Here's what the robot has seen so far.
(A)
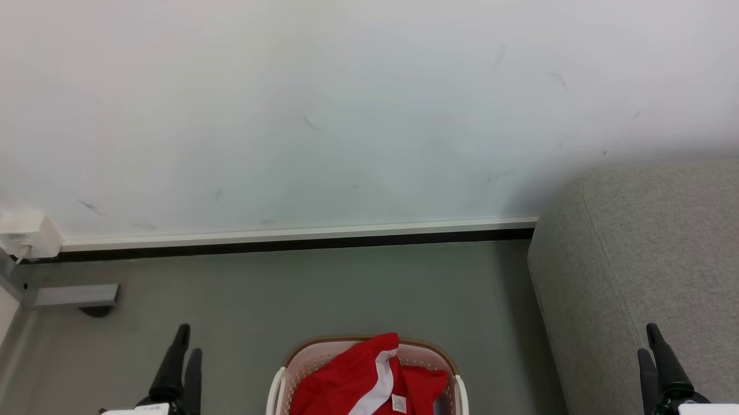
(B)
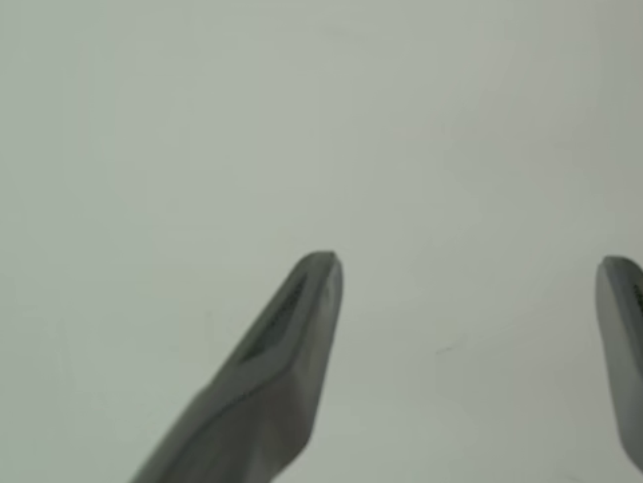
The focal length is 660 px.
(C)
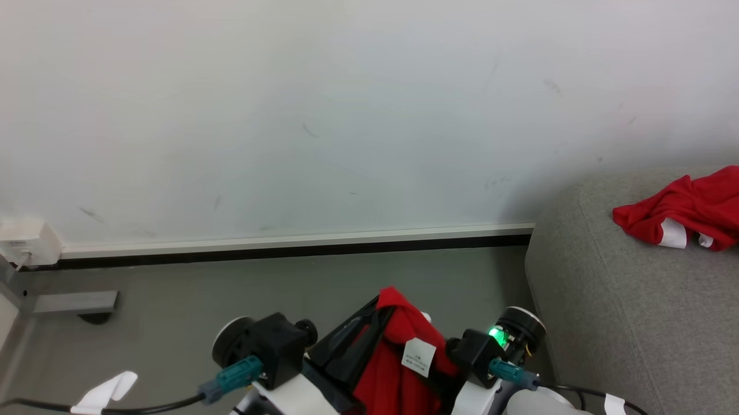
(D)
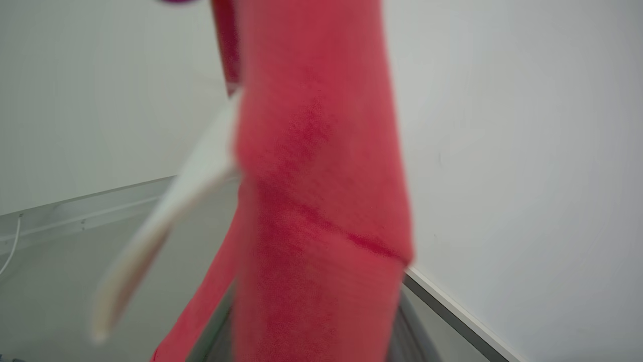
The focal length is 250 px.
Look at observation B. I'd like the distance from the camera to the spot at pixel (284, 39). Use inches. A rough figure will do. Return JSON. {"estimate_in": 22}
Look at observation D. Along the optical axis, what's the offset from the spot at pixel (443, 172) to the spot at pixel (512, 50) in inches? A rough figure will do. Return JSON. {"estimate_in": -4}
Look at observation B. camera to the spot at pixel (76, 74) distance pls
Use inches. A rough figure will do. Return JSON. {"estimate_in": 23}
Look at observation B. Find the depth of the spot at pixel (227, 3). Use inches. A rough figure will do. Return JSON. {"estimate_in": 22}
